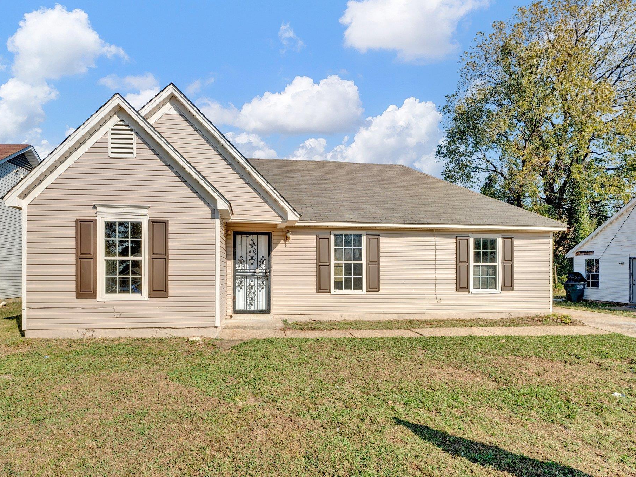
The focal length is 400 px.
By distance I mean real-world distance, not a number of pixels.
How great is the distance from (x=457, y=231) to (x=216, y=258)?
728 cm

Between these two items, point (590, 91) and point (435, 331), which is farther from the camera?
point (590, 91)

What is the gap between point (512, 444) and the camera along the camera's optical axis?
4.10 metres

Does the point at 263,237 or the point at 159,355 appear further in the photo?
the point at 263,237

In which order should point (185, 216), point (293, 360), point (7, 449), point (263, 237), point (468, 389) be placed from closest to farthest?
point (7, 449)
point (468, 389)
point (293, 360)
point (185, 216)
point (263, 237)

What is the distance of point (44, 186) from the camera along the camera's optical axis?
8347 mm

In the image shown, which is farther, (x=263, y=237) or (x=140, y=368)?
(x=263, y=237)

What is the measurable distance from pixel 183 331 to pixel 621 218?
1910 cm

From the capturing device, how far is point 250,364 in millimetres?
6674

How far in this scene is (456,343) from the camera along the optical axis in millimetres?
8639

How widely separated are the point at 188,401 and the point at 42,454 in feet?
5.39

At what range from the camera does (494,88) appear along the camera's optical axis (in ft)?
87.8

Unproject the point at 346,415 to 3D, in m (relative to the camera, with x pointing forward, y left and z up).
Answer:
(4.67, -0.33, -2.04)

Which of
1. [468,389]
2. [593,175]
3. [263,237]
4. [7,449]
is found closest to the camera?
[7,449]

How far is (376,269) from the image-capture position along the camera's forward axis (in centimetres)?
1173

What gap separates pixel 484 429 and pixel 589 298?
18.9 m

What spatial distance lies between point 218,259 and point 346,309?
14.0 ft

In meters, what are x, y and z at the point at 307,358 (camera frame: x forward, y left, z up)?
(7.15, 0.18, -2.13)

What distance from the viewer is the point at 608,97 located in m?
23.3

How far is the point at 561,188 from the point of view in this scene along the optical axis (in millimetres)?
26031

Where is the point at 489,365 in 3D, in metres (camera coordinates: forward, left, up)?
(6.99, -2.91, -2.16)

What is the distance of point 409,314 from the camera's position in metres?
12.0

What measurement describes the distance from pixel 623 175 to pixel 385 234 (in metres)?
19.8
